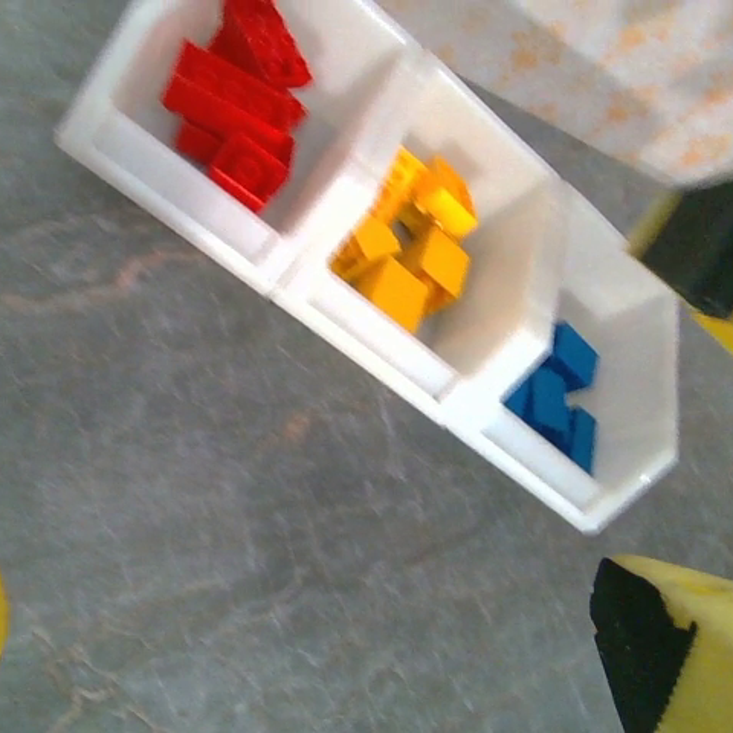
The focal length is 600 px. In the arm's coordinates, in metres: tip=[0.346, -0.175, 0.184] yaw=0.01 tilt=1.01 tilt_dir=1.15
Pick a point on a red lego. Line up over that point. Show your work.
Red lego: at (245, 168)
Going straight down, the gripper lands at: (53, 620)
Gap right in the image ~ 0.049 m
Gap up in the image ~ 0.206 m
Image right, in the arm's axes = (cos(yaw), sin(yaw)) = (cos(0.01), sin(0.01)) = (1.000, 0.010)
Image up, in the arm's axes = (-sin(yaw), cos(yaw)) = (-0.010, 1.000)
Move = gap right * image right + gap up * image up = 0.049 * (1.000, 0.010) + 0.206 * (-0.010, 1.000) = (0.047, 0.206) m
New position = tip + move = (0.346, -0.175) + (0.047, 0.206) = (0.393, 0.031) m
Distance to move = sqrt(0.047**2 + 0.206**2) = 0.211 m
Lined up before the move (within 0.02 m)? 0.211 >= 0.02, so no
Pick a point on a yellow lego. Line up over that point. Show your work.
Yellow lego: at (388, 283)
Going straight down, the gripper lands at: (53, 620)
Gap right in the image ~ 0.144 m
Gap up in the image ~ 0.174 m
Image right, in the arm's axes = (cos(yaw), sin(yaw)) = (cos(0.01), sin(0.01)) = (1.000, 0.010)
Image up, in the arm's axes = (-sin(yaw), cos(yaw)) = (-0.010, 1.000)
Move = gap right * image right + gap up * image up = 0.144 * (1.000, 0.010) + 0.174 * (-0.010, 1.000) = (0.142, 0.175) m
New position = tip + move = (0.346, -0.175) + (0.142, 0.175) = (0.488, 0.000) m
Distance to move = sqrt(0.142**2 + 0.175**2) = 0.225 m
Lined up before the move (within 0.02 m)? 0.225 >= 0.02, so no
